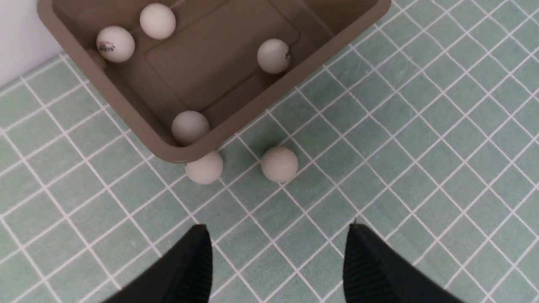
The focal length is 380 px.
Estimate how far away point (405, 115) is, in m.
0.468
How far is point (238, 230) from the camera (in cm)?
40.5
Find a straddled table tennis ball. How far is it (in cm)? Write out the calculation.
Pixel: (203, 169)
Opposite edges: (189, 178), (222, 161)
Size in the image = sqrt((222 - 189)^2 + (178 - 161)^2) = 37 px
Real size: about 3.8 cm
Depth = focal length * real size / size in the image = 380 * 3.8 / 37 = 39.0 cm
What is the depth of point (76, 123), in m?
0.421
